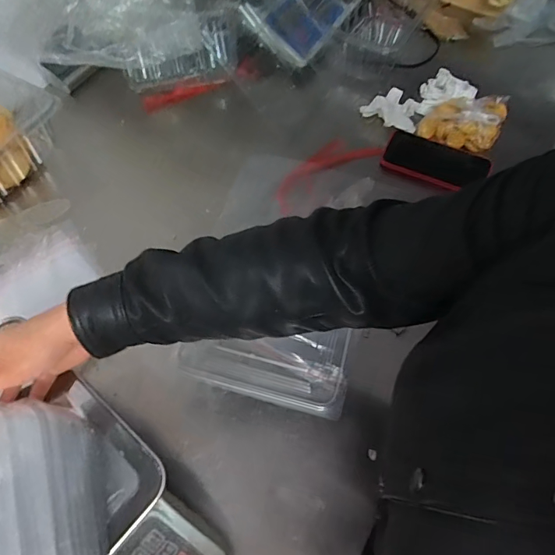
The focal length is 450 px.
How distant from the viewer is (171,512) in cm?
40.6

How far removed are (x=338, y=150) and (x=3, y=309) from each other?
53.5 cm

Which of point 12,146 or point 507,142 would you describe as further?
point 507,142

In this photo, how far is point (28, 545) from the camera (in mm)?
301

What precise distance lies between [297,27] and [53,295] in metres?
0.546

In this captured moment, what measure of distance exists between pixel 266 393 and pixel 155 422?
0.133 meters

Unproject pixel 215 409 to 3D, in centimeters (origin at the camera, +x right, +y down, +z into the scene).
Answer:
(-7.4, 15.7, 53.1)

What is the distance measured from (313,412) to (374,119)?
1.607 feet

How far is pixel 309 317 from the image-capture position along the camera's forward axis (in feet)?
1.128

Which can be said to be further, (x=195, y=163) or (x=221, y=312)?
(x=195, y=163)

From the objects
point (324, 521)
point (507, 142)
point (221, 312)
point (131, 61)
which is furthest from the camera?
point (507, 142)

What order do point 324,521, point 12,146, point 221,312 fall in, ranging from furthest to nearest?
point 12,146
point 324,521
point 221,312

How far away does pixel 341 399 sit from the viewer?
53.6 centimetres

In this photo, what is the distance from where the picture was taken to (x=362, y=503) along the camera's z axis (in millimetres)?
482

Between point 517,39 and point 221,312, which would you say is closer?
point 221,312

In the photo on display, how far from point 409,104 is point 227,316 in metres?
0.558

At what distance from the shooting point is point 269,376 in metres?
0.546

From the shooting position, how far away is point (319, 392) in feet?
1.768

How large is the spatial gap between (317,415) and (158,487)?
218mm

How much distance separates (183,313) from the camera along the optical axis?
0.340 meters

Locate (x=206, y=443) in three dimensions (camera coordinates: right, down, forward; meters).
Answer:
(-0.082, 0.191, 0.511)

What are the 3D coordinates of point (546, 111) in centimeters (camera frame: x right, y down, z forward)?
(48.4, -29.8, 80.2)

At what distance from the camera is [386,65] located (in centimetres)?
80.5
